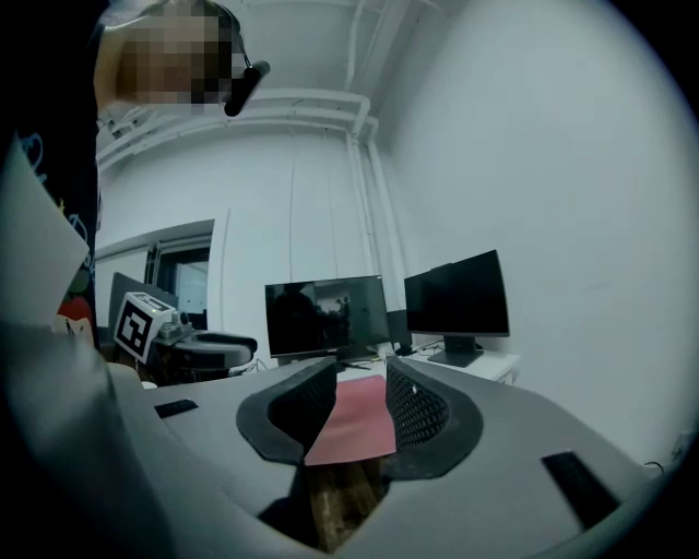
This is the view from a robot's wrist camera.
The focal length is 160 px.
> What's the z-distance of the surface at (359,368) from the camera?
75.9 cm.
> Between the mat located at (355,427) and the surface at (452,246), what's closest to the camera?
The mat located at (355,427).
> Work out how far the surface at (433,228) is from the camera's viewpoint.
108.0 cm.
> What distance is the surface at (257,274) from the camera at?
97.9 cm.
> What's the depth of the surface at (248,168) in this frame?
112.8 cm.
